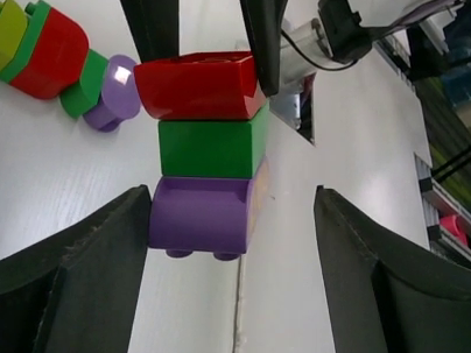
Input: Is the lime green brick at 79,98 inside 500 mm of the manipulator's finger tips? Return JSON.
Output: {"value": true}
Input: How far back from the lens is the small purple plastic brick at 119,106? Give it in mm. Return JSON.
Output: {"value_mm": 373}
Input: Is the target, the small purple plastic brick at 119,106, left or right of where the fingers are? Return JSON.
Output: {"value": "left"}
